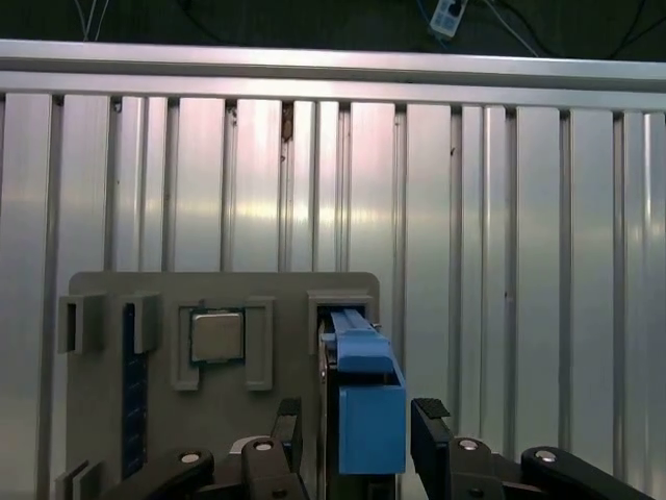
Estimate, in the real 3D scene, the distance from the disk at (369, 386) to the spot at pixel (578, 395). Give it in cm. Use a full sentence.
The Euclidean distance from the disk at (369, 386) to the spot at pixel (578, 395) measures 23.5 cm.
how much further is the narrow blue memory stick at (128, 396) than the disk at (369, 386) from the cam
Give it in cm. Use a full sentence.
The depth of the narrow blue memory stick at (128, 396) exceeds that of the disk at (369, 386) by 12.3 cm.
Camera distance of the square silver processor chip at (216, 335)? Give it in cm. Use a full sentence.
The square silver processor chip at (216, 335) is at a depth of 26.5 cm.
